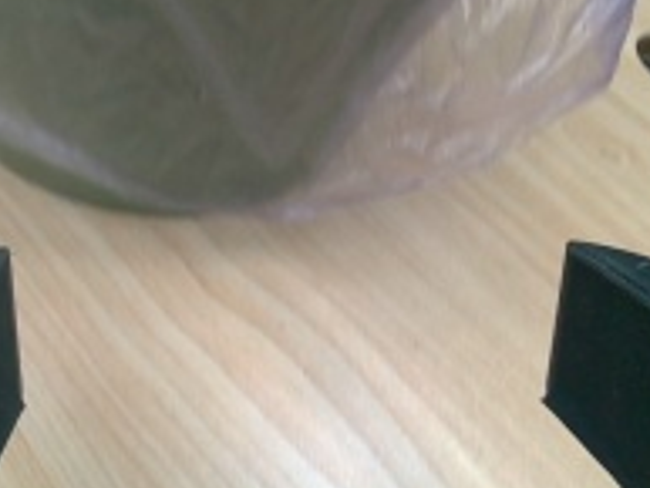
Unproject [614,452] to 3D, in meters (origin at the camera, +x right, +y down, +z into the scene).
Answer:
(0.033, 0.024, 0.090)

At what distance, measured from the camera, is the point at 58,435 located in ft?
0.608

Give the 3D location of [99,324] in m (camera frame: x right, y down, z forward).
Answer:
(-0.066, 0.024, 0.207)

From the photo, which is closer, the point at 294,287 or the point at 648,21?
the point at 294,287

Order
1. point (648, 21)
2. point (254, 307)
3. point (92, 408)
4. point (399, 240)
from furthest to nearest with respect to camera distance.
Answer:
1. point (648, 21)
2. point (399, 240)
3. point (254, 307)
4. point (92, 408)

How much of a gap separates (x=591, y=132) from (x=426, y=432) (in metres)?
0.175

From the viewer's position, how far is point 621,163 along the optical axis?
1.078ft

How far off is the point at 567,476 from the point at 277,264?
10.7 cm

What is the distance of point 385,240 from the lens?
10.32 inches

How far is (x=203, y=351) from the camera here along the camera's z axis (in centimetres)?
21.4

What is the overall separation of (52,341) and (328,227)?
0.103 metres

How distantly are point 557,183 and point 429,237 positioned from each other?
0.232 ft

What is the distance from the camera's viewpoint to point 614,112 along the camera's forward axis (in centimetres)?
35.0

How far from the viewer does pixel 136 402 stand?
0.650 feet

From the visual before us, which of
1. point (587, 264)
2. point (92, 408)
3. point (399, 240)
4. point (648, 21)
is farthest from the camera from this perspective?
point (648, 21)

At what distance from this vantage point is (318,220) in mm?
258

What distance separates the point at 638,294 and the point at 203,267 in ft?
0.531

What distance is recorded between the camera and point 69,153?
22.7cm

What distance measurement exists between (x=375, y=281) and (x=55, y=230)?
0.347ft

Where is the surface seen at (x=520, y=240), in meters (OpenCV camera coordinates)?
(0.071, -0.001, 0.283)

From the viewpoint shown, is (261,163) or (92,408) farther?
(261,163)

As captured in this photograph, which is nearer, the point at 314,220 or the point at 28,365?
the point at 28,365

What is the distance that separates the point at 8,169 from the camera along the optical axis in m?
0.226
